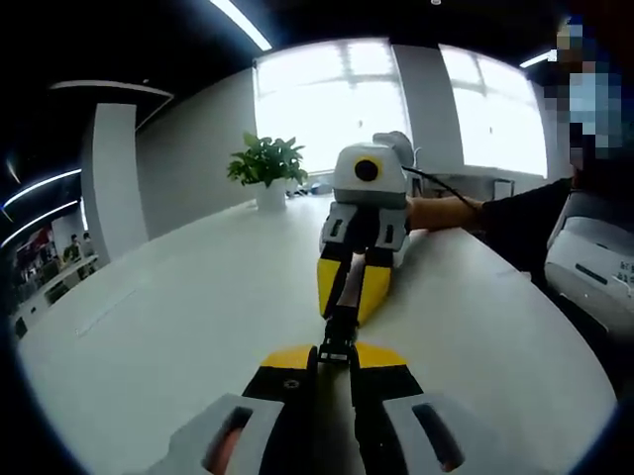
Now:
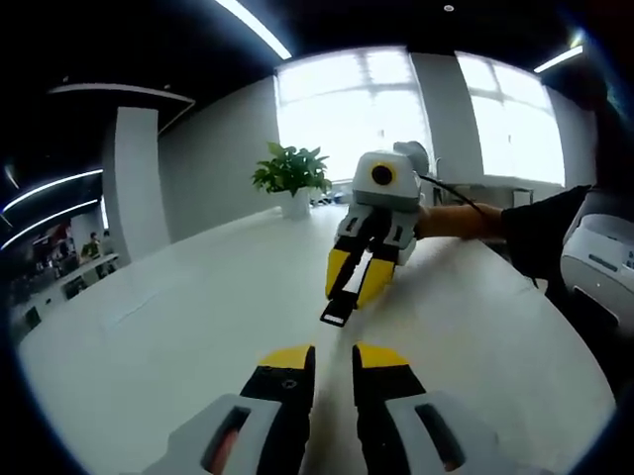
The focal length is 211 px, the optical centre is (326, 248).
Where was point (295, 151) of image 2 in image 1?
[271, 142]
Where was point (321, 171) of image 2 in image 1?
[296, 161]
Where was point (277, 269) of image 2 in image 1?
[251, 264]
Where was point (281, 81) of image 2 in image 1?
[260, 73]
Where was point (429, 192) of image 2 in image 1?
[409, 182]
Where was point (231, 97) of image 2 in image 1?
[209, 90]
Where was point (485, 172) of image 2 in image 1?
[466, 163]
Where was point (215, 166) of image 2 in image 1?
[192, 161]
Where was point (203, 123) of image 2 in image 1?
[181, 117]
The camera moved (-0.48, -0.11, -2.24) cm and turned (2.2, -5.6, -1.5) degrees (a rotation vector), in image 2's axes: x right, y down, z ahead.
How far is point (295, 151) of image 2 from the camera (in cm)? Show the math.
Match in image 1: (271, 142)
Lens distortion: too large to triangulate
Depth ≈ 96.8 cm
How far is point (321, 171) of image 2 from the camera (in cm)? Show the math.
Match in image 1: (296, 161)
Lens distortion: too large to triangulate
Depth ≈ 95.7 cm
